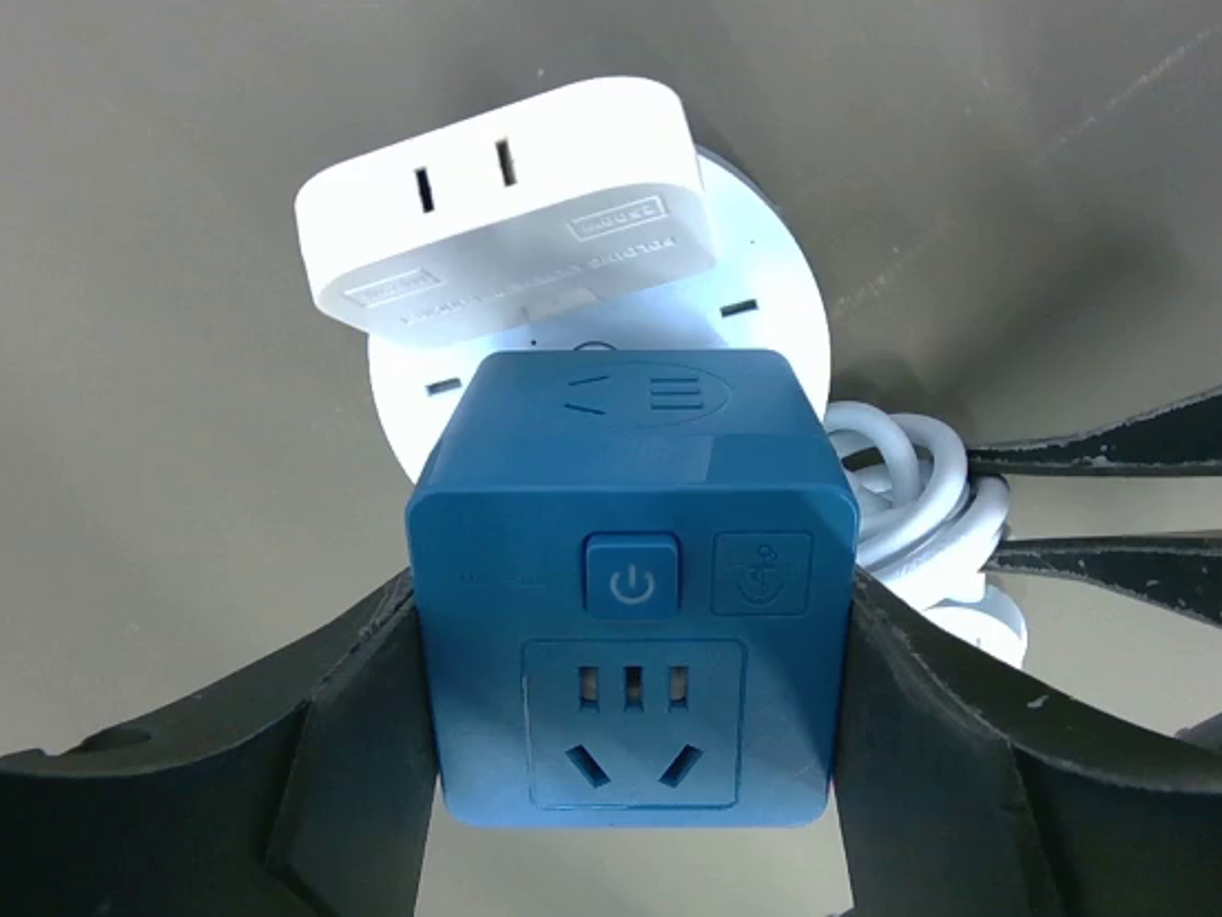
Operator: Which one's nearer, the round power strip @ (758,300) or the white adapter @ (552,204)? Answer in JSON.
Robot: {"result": "white adapter"}
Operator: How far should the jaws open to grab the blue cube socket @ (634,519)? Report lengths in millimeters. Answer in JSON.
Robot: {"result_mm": 57}
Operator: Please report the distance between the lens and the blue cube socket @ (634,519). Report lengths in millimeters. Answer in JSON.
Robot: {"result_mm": 110}
